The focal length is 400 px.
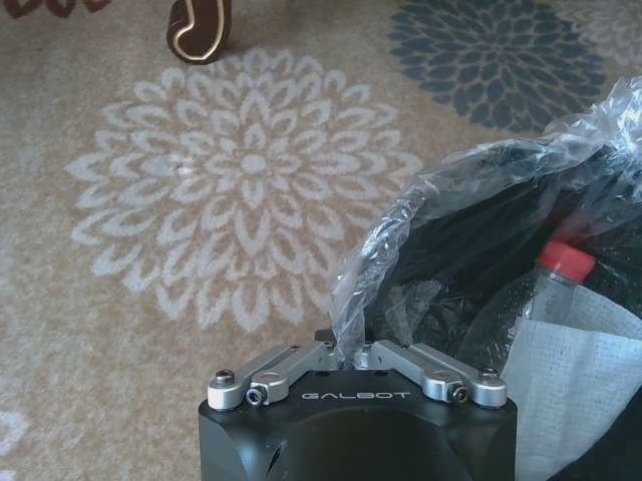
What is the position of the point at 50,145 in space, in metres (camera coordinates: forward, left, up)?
(0.505, 0.350, 0.130)

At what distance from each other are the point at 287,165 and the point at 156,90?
22.6 cm

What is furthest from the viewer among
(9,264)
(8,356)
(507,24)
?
(507,24)

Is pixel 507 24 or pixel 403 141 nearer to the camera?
pixel 403 141

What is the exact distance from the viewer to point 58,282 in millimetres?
429

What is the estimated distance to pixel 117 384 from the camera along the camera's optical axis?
0.390 m

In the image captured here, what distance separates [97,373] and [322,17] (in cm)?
62.4

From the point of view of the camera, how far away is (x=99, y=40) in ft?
1.948

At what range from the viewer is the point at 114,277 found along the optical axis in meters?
0.437

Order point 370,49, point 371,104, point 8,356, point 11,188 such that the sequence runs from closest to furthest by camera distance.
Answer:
point 8,356
point 11,188
point 371,104
point 370,49

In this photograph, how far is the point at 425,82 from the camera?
618 millimetres

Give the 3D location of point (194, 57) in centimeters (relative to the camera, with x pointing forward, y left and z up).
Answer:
(58.3, 19.1, 28.1)

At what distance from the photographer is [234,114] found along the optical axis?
0.554 meters

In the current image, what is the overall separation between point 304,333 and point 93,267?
24.7 centimetres

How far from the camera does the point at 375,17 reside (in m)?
0.677

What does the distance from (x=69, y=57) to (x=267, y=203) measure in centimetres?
38.3

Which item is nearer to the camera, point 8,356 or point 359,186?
point 8,356

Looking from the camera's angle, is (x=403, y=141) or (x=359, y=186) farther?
(x=403, y=141)

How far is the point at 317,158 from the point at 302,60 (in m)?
0.191

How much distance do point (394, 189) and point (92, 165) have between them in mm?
389

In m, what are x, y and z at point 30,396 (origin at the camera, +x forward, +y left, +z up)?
(0.378, 0.282, -0.145)

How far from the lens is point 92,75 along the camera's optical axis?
0.562 metres

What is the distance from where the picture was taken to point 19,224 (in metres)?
0.454
